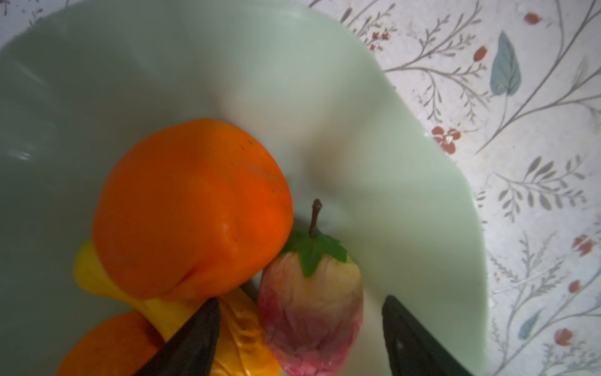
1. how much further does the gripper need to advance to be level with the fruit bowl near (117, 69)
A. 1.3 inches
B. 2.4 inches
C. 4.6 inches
A. 1.3 inches
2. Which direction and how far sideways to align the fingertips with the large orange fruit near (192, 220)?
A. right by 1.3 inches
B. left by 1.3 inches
B. left by 1.3 inches
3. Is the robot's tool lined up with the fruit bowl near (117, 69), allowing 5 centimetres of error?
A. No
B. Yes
A. No
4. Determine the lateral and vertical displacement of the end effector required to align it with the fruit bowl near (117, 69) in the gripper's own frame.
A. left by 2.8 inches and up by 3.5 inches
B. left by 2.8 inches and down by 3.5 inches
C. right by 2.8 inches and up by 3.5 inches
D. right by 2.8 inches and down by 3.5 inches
A. left by 2.8 inches and up by 3.5 inches
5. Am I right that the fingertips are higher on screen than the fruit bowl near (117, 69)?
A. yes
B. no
B. no
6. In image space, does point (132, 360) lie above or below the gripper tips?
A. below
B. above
A. below
